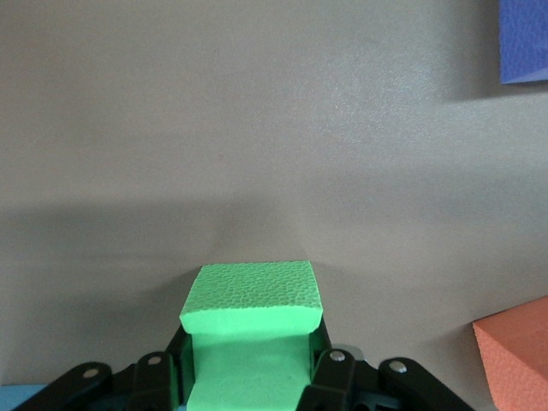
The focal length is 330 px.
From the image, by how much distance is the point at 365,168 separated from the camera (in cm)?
18.4

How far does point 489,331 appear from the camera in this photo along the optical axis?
0.18m

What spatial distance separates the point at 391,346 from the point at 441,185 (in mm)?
99

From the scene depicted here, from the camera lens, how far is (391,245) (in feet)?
0.62

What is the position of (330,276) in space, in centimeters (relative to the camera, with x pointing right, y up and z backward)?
(3.2, -4.0, -19.1)

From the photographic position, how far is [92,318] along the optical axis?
0.19m

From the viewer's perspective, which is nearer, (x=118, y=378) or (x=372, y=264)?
(x=118, y=378)

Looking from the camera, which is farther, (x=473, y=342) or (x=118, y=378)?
(x=473, y=342)

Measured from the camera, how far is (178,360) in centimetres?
12.0

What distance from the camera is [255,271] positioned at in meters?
0.17

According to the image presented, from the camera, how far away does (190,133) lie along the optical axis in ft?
0.59

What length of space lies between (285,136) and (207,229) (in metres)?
0.07

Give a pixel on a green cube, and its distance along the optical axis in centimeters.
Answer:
[250, 338], 13.2 centimeters

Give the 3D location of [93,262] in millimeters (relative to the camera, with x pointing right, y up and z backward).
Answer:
(-105, -32, -189)

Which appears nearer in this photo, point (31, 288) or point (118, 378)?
point (118, 378)

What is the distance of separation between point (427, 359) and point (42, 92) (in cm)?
26.7

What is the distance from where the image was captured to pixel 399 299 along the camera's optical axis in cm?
19.4
